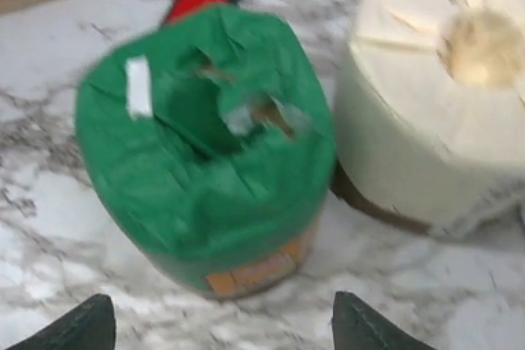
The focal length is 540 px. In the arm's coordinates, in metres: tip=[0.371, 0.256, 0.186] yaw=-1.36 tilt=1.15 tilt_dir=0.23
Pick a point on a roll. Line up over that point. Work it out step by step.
Roll: pixel (481, 77)
Where the gripper would land: (250, 348)
Error right in the image ≈ 0.109 m
Error up in the image ≈ 0.110 m
Image right, in the arm's axes = (cos(yaw), sin(yaw)) = (cos(-1.36), sin(-1.36)) = (0.209, -0.978)
Image up, in the arm's axes = (-sin(yaw), cos(yaw)) = (0.978, 0.209)
Move = error right × image right + error up × image up = 0.109 × (0.209, -0.978) + 0.110 × (0.978, 0.209) = (0.130, -0.084) m
Target = tip + move = (0.371, 0.256) + (0.130, -0.084) = (0.501, 0.172) m
Length of the move = √(0.130² + (-0.084)²) = 0.155 m
Lined up to begin with (within 0.02 m)? 0.155 ≥ 0.02, so no
